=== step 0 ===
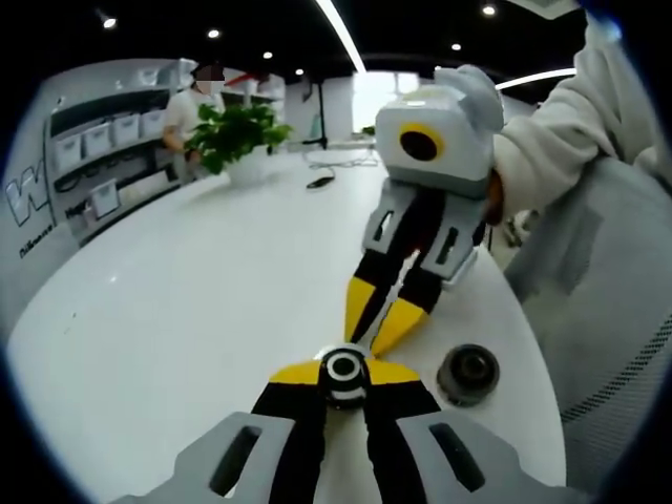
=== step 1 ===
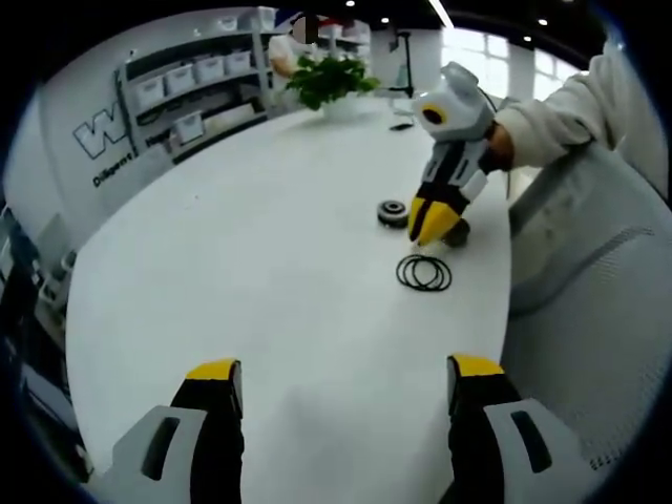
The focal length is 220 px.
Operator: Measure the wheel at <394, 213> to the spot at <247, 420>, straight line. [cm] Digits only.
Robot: 26.8
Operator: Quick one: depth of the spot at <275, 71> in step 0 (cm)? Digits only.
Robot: 339.6
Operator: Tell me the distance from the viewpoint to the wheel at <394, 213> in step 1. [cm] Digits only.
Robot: 26.7
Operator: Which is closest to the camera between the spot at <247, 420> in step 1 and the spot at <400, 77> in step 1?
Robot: spot at <247, 420> in step 1
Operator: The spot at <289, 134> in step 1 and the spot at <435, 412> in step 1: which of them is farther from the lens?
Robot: spot at <289, 134> in step 1
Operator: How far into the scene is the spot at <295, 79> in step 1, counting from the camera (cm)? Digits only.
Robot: 62.7
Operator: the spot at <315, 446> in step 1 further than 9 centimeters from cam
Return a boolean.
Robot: true
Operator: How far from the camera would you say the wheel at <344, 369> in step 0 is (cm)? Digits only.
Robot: 12.4
